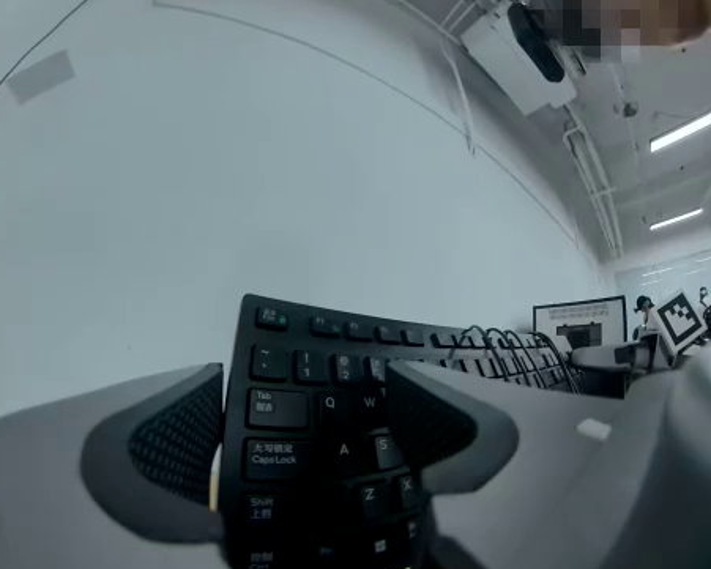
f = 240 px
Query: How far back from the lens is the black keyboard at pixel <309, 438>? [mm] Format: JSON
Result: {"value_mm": 90}
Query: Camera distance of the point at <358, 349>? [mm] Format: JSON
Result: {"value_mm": 118}
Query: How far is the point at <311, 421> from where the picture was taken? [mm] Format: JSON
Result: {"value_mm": 95}
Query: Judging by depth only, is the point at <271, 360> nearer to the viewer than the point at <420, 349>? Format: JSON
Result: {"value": true}
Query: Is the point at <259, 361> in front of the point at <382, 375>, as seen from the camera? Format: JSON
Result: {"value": true}
